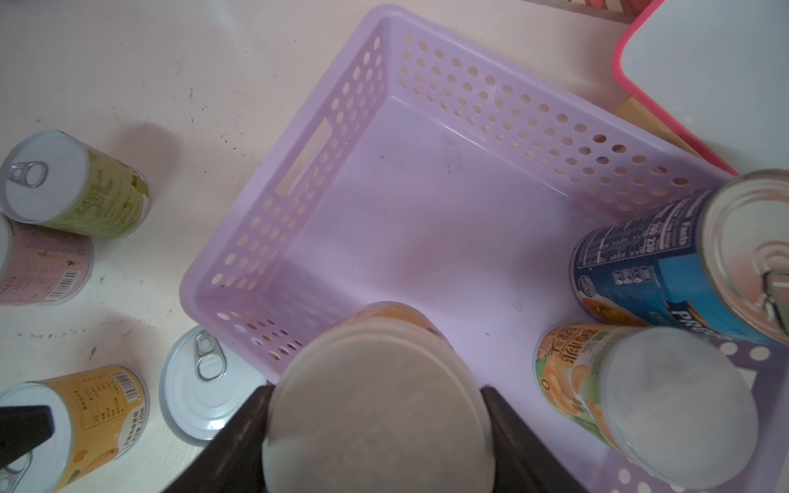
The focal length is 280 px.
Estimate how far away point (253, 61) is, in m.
0.309
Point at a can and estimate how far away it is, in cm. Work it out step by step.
Pixel: (70, 189)
Opposite edges: (65, 230), (83, 143)
Apparent size = sqrt((83 - 65)^2 + (230 - 143)^2) = 89 px
True size ≈ 7.0 cm
Distance = focal length * true size / apparent size = 280 * 7.0 / 89 = 22.0 cm
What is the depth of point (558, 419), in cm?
23.0
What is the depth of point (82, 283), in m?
0.265
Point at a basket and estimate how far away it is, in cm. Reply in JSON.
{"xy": [434, 182], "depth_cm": 27.3}
